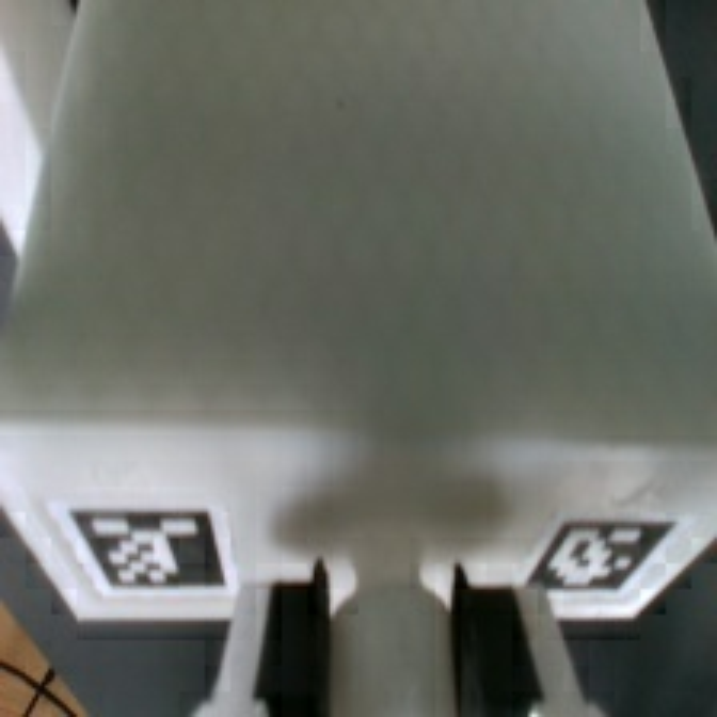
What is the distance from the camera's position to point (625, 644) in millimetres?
331

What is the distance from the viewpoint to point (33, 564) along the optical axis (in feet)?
1.015

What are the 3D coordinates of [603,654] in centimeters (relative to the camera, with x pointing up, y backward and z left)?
(-11.3, -33.8, -16.0)

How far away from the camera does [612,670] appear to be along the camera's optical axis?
34.9cm

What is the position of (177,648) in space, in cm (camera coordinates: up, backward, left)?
(-11.6, -35.4, 13.0)

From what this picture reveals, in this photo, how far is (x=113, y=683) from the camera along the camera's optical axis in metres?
0.387

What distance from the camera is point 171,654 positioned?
0.358 meters

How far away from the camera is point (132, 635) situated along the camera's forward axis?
0.346 m

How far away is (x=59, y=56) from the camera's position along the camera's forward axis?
155 mm

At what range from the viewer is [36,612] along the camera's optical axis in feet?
1.111

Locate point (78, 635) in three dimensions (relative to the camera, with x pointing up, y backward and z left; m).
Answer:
(-0.110, -0.350, 0.197)

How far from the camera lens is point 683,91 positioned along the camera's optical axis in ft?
0.524
